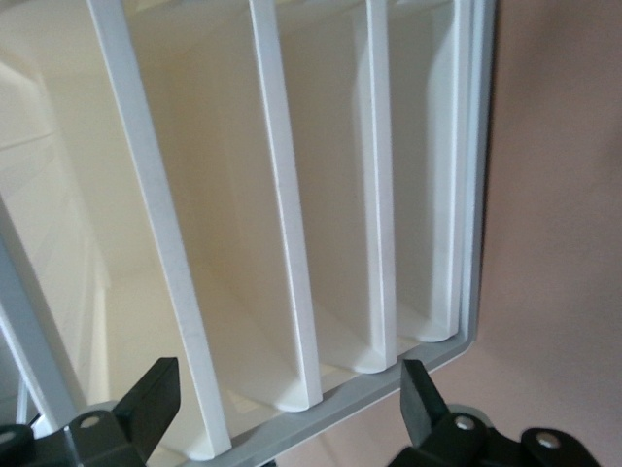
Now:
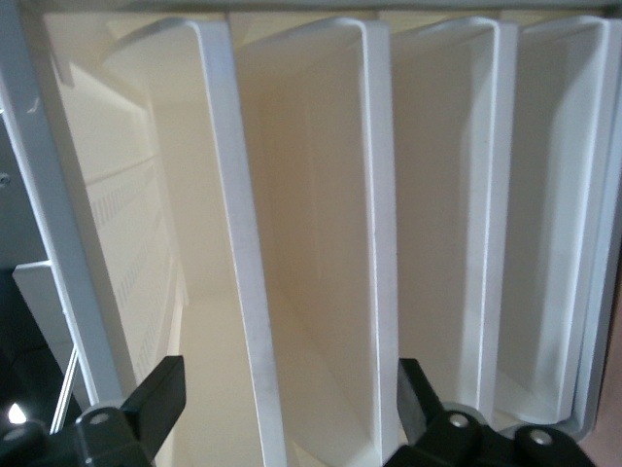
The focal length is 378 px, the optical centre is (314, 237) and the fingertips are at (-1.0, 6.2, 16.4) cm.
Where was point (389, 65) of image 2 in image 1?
[276, 32]
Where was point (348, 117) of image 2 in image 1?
[246, 82]
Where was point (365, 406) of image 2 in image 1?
[290, 346]
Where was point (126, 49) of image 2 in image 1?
[3, 15]
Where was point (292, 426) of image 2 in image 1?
[226, 379]
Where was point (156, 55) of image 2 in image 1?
[43, 20]
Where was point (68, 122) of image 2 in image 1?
out of view
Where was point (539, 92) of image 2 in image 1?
[414, 58]
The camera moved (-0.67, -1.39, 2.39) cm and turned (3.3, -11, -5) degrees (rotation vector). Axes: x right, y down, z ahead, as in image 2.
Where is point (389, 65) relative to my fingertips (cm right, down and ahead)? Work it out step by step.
Match in image 1: (276, 32)
Lens distortion: small
Corrected for the turn = (276, 32) rotated by (-3.3, 11, 5) degrees = (365, 59)
Parallax in x = 365 - 389 = -24 px
Pixels from centre = 365 - 314 = 51 px
Depth = (focal length * move right - pixels from centre * move ahead) / parallax = (378 * (-0.67) - 51 * 2.39) / (-24) = (-253.26 - 121.89) / (-24) = -375.15 / (-24) = 15.6 cm
Right of the camera = (x - centre x) * depth / focal length = (389 - 314) * 15.6 / 378 = 3.1 cm
Down from the camera = (y - centre y) * depth / focal length = (65 - 237) * 15.6 / 378 = -7.1 cm
From the fingertips = (right, down, depth) - fingertips = (3.1, -7.1, 15.6) - (-1.0, 6.2, 16.4) = (4.1, -13.3, -0.8) cm
Is that point where the fingertips would close? no
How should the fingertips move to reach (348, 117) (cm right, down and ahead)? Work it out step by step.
Match in image 1: (246, 82)
Lens distortion: small
Corrected for the turn = (246, 82) rotated by (-3.3, 11, 5) degrees = (332, 107)
Parallax in x = 332 - 348 = -16 px
Pixels from centre = 332 - 314 = 18 px
Depth = (focal length * move right - pixels from centre * move ahead) / parallax = (378 * (-0.67) - 18 * 2.39) / (-16) = (-253.26 - 43.02) / (-16) = -296.28 / (-16) = 18.5 cm
Right of the camera = (x - centre x) * depth / focal length = (348 - 314) * 18.5 / 378 = 1.7 cm
Down from the camera = (y - centre y) * depth / focal length = (117 - 237) * 18.5 / 378 = -5.9 cm
From the fingertips = (right, down, depth) - fingertips = (1.7, -5.9, 18.5) - (-1.0, 6.2, 16.4) = (2.7, -12.1, 2.1) cm
Is that point where the fingertips would close? no
